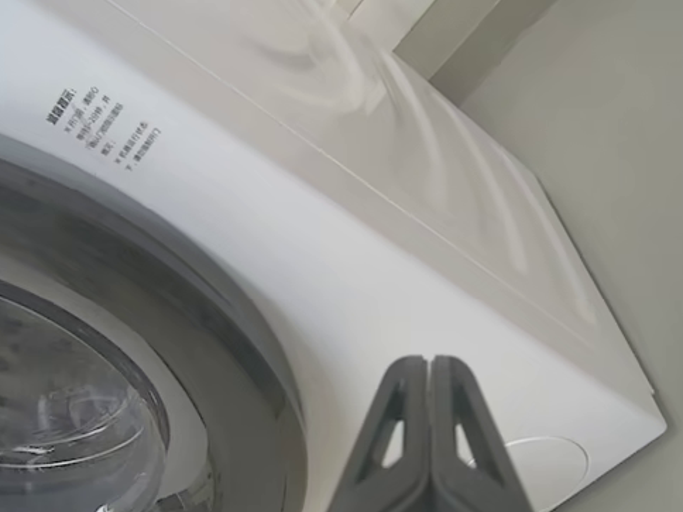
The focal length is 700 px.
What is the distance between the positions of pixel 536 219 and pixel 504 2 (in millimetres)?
584

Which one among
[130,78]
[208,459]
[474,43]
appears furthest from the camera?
[474,43]

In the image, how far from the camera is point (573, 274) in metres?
0.664

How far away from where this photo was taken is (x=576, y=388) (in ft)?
1.633

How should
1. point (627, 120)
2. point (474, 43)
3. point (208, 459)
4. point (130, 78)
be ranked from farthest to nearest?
point (474, 43) > point (627, 120) > point (208, 459) > point (130, 78)

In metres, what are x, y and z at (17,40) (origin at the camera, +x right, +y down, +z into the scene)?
(-0.150, -0.100, 0.344)

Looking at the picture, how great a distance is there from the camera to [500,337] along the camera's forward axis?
1.525 feet

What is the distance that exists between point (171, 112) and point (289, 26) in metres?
0.221

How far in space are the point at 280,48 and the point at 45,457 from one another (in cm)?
36.6

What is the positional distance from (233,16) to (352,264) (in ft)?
0.629

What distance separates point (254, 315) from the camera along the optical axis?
42.7cm

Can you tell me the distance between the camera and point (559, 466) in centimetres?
54.8

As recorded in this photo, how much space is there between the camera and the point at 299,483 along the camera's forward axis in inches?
19.32

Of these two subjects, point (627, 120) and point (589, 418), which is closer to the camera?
point (589, 418)

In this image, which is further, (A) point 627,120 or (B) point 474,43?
(B) point 474,43

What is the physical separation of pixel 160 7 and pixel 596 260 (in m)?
0.529

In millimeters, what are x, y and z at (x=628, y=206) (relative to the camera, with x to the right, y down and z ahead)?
(322, -57, 758)

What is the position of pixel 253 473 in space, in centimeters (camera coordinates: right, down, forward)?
(-6.3, 15.4, 48.5)

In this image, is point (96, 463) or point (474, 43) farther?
point (474, 43)

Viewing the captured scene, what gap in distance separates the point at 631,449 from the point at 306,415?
0.903 ft

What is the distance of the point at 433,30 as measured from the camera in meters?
1.303

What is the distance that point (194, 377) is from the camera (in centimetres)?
43.0

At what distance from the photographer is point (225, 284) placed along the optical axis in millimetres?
413
